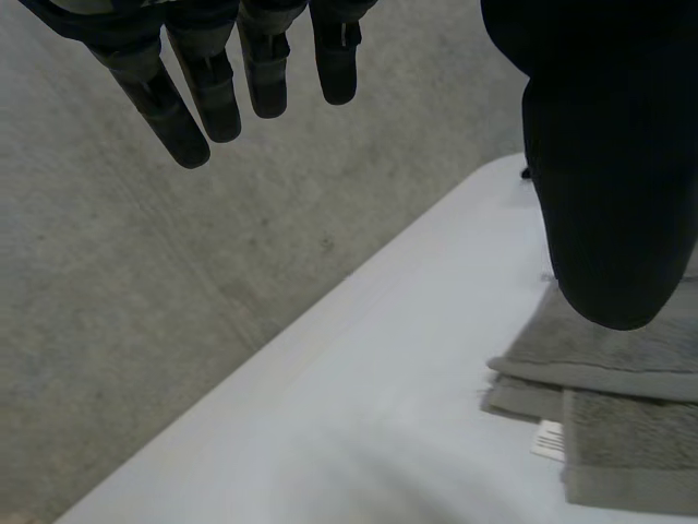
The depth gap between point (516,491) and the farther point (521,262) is 237 millimetres.
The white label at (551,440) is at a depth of 291 millimetres.
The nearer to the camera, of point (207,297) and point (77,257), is point (77,257).
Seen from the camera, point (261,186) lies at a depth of 700 millimetres.
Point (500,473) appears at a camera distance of 291 millimetres.
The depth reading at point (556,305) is 402 millimetres.
